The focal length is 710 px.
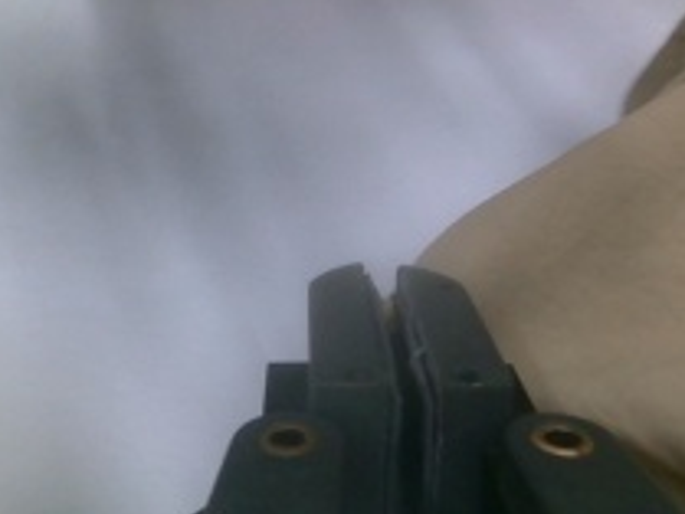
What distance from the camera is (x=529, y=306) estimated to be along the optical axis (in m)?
0.11

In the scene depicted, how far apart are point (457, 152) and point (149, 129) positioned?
0.08m

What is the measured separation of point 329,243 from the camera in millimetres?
167

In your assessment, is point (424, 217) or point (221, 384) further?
point (424, 217)

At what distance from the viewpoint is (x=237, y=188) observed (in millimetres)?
175

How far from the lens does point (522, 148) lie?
18.6cm

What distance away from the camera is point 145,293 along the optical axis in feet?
0.51

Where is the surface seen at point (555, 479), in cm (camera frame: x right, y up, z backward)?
(1.9, -2.0, -6.4)

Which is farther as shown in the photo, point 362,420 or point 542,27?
point 542,27

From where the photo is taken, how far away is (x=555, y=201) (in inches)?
4.85

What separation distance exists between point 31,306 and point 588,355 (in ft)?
0.38

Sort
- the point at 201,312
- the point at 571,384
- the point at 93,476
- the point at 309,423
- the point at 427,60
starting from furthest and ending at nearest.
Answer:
the point at 427,60 > the point at 201,312 > the point at 93,476 > the point at 571,384 > the point at 309,423

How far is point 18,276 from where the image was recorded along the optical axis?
0.16 metres

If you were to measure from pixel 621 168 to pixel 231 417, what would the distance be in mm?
86

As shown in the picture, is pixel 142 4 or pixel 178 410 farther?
pixel 142 4

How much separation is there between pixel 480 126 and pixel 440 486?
0.13 meters

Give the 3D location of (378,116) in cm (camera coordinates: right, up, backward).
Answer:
(0.9, 3.7, -19.2)

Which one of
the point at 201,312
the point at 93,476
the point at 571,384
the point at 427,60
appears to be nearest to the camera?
the point at 571,384

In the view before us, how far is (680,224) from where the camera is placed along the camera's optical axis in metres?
0.12

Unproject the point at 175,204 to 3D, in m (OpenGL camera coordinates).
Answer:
(-0.041, 0.013, -0.172)

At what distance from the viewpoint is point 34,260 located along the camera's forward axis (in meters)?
0.16

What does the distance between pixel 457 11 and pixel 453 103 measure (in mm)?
40

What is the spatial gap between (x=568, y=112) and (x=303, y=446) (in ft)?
0.50
